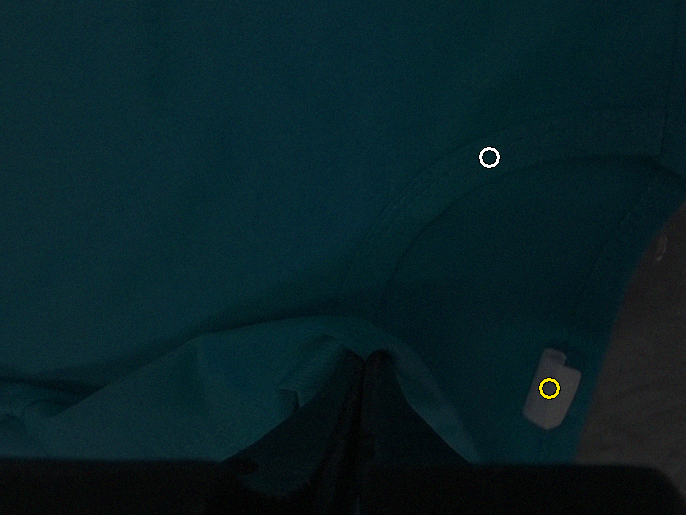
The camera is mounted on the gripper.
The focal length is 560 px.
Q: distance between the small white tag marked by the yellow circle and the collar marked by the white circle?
Around 82 millimetres.
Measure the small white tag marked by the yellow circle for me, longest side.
27 millimetres end to end.
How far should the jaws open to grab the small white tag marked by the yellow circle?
About 15 millimetres, judging by the image.
